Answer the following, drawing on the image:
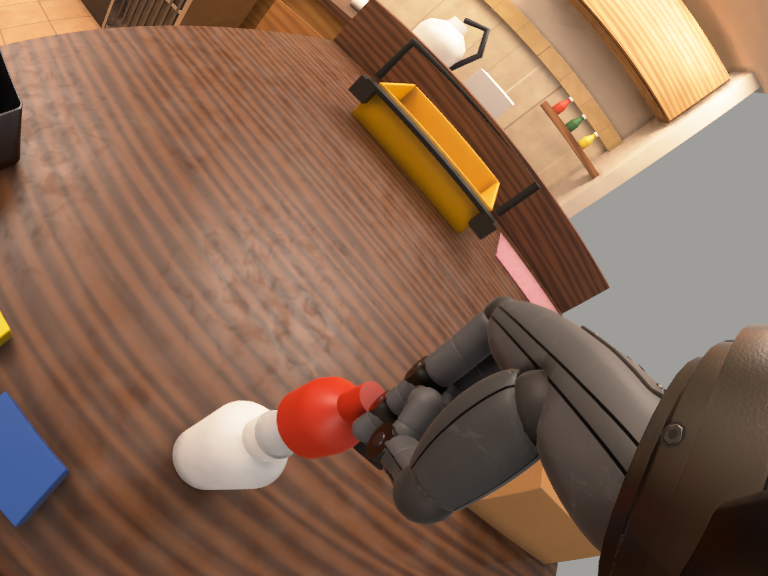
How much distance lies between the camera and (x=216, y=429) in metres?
0.22

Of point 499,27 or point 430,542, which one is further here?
point 499,27

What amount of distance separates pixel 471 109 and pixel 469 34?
1.37 m

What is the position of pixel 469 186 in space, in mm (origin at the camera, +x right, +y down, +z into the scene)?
(233, -276, 939)

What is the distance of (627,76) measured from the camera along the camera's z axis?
5.750 ft

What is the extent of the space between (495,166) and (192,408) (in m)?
1.30

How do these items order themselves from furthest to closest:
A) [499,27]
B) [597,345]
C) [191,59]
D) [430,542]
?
1. [499,27]
2. [191,59]
3. [430,542]
4. [597,345]

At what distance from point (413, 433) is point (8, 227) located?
46.3 centimetres

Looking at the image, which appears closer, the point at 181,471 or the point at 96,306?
the point at 181,471

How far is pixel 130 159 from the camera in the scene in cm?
40.2

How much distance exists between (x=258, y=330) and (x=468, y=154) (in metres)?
1.04

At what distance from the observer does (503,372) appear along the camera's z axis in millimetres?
81

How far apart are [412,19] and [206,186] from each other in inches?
95.78

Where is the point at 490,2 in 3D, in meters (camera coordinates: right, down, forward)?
(0.708, -1.897, 1.802)

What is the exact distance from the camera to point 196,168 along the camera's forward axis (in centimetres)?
48.4

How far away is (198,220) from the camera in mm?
449

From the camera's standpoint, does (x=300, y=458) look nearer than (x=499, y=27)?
Yes

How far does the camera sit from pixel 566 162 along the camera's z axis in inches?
88.06

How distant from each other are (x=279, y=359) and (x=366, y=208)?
0.42 metres

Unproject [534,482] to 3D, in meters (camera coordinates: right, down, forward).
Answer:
(0.226, 0.292, 0.456)

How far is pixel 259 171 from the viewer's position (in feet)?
1.91

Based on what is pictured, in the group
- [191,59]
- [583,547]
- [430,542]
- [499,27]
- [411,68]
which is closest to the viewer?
[430,542]

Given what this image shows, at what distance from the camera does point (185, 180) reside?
460mm
